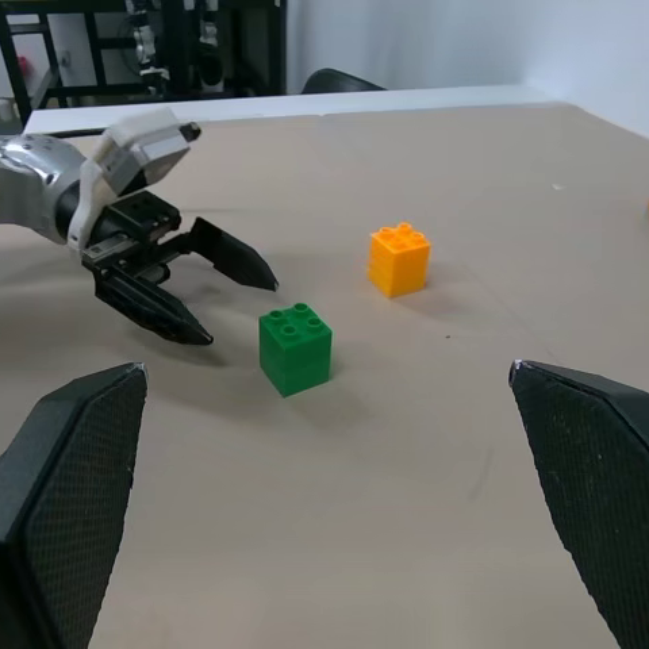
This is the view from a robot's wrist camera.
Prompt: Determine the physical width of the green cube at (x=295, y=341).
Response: ~4.1 centimeters

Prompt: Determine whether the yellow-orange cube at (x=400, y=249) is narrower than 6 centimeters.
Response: yes

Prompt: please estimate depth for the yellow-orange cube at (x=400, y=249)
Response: ~37.0 centimeters

